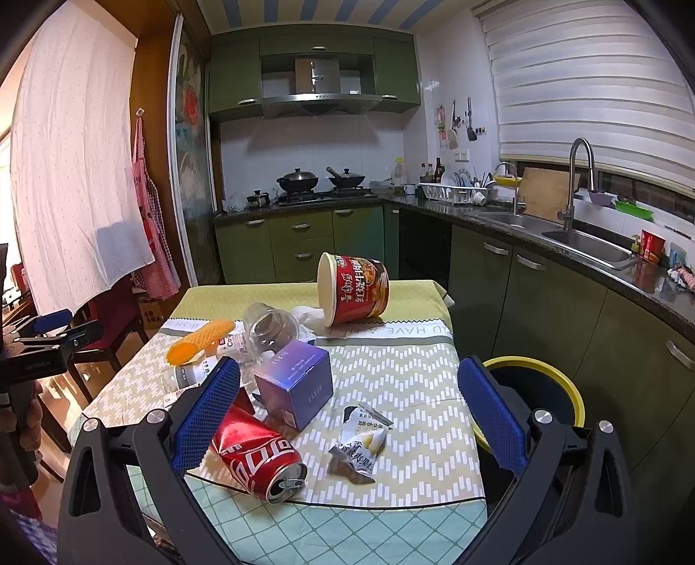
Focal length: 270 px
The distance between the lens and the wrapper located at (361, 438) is 9 inches.
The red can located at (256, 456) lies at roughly 8 inches from the camera.
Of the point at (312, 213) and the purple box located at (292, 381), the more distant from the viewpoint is the point at (312, 213).
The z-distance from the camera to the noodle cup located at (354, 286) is 18 inches.
